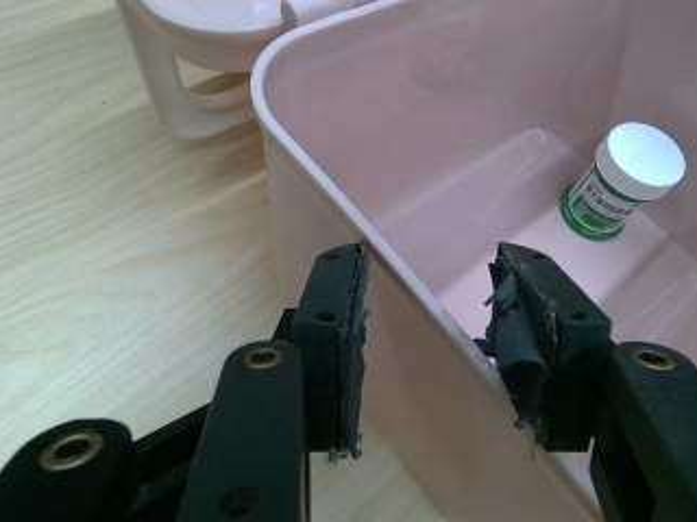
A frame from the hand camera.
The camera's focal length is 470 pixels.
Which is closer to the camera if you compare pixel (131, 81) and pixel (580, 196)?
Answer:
pixel (580, 196)
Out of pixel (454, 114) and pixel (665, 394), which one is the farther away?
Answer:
pixel (454, 114)
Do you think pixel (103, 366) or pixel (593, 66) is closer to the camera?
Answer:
pixel (103, 366)
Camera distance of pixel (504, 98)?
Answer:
24.3 cm
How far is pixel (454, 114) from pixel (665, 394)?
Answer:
18.6 cm
